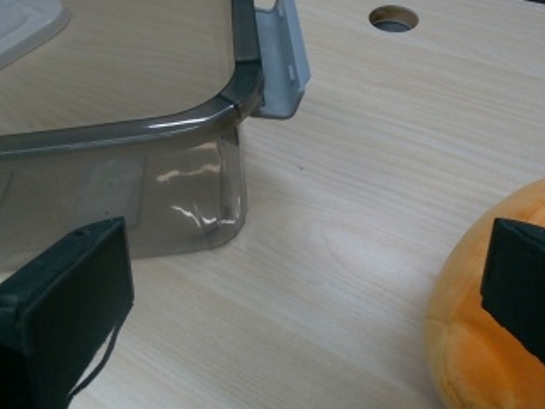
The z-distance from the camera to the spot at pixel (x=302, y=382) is 19.9 centimetres.
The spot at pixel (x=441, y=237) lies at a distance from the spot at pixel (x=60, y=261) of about 23.0 centimetres.
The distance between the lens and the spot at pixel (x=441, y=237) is 24.1 centimetres.
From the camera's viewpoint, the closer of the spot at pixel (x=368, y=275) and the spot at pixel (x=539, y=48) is the spot at pixel (x=368, y=275).
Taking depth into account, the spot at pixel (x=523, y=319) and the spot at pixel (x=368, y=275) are 15.6 centimetres apart.
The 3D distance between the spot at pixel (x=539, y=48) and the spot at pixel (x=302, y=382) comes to 36.5 centimetres.
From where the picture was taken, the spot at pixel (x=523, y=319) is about 7.5 centimetres away.
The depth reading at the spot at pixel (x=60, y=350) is 6.1 centimetres.
